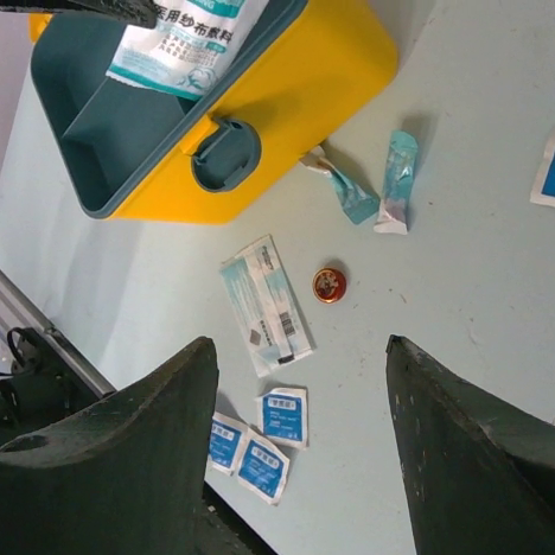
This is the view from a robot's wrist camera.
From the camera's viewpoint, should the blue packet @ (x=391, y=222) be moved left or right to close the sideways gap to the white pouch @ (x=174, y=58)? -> left
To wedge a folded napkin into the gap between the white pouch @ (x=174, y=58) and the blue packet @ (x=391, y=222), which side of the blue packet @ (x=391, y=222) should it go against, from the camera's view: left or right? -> left
